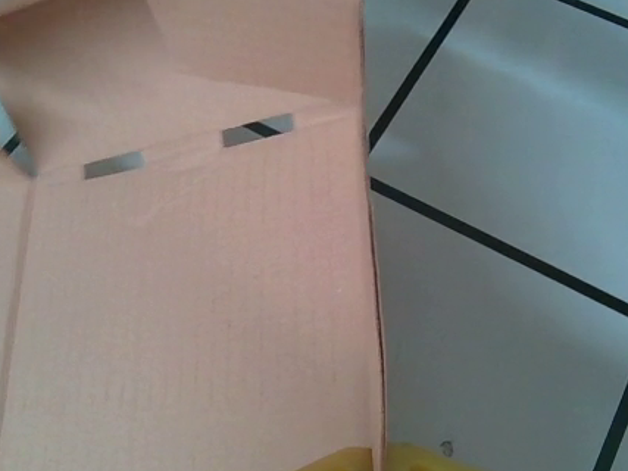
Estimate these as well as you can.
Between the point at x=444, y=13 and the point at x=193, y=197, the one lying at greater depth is the point at x=444, y=13.
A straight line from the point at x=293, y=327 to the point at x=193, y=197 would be 0.047 m long.
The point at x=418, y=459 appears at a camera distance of 0.081 m.
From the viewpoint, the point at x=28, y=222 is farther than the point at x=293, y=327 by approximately 0.028 m.
